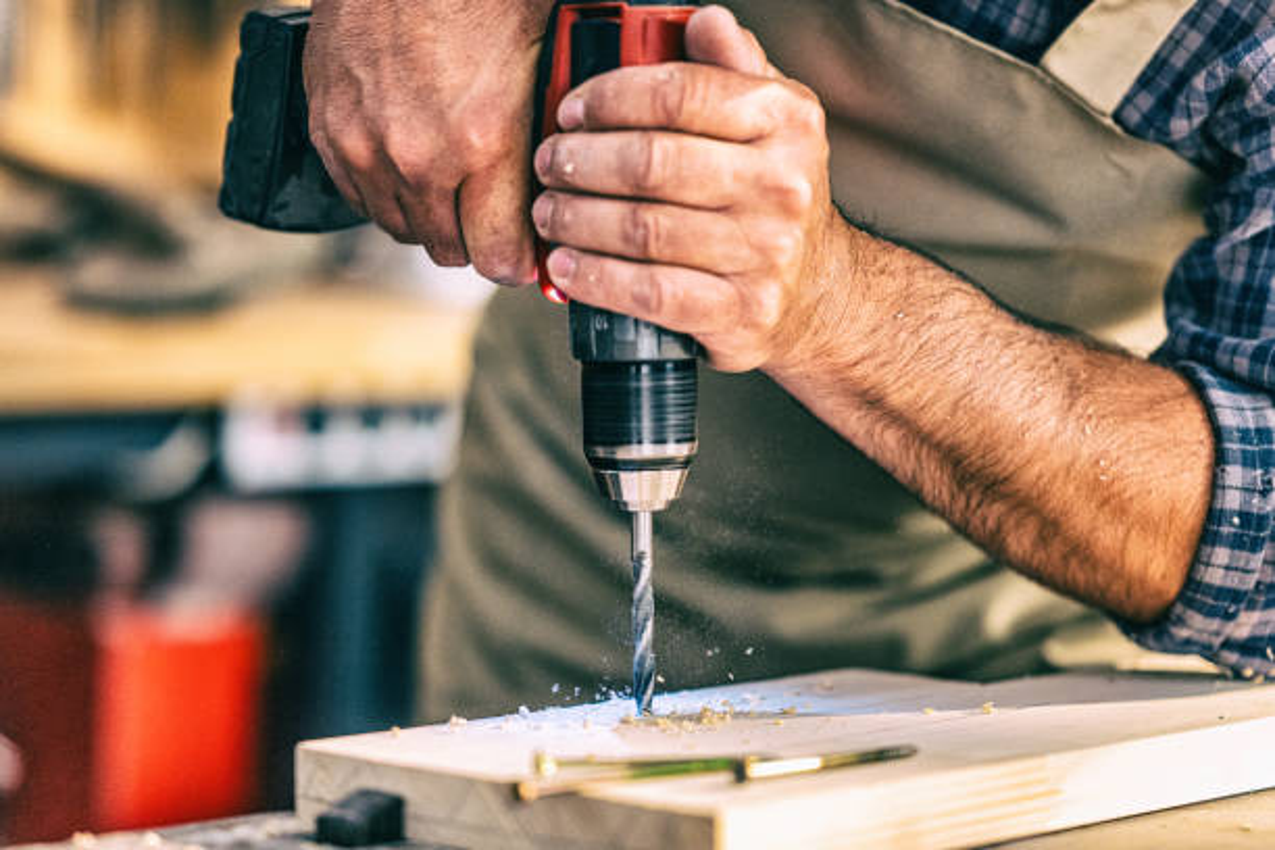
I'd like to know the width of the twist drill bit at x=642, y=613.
0.7 cm
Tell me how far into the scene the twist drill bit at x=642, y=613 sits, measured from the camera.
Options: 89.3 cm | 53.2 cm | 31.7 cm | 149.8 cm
89.3 cm
